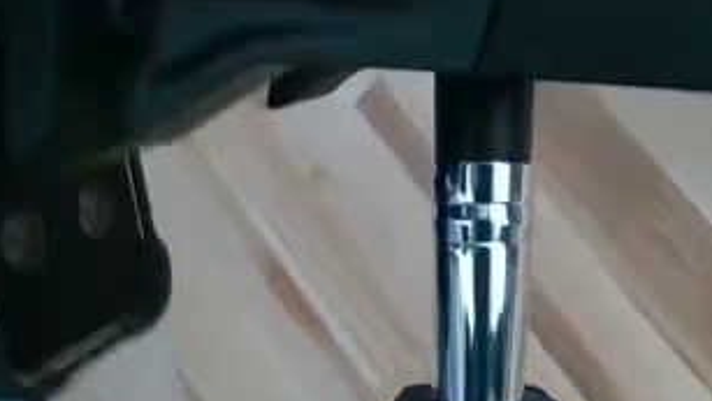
Q: Need to know if point x=553, y=265 is further from the camera than point x=168, y=399.
A: no
Q: What's the camera depth reading for point x=397, y=372?
A: about 14.4 in
Q: What is the depth value of point x=209, y=212?
A: about 17.1 in
Q: How far off is point x=418, y=133 from whoever took this picture?
A: about 14.1 in
Q: Point x=518, y=63 vs point x=288, y=344, which is nearer the lens?
A: point x=518, y=63
Q: Point x=553, y=265 and point x=418, y=133: distance?
A: about 3.5 in
Q: Between point x=288, y=344 and point x=168, y=399, how far is it?
A: about 4.1 in
Q: I want to know how far point x=209, y=212 is from point x=397, y=372.
A: about 5.7 in
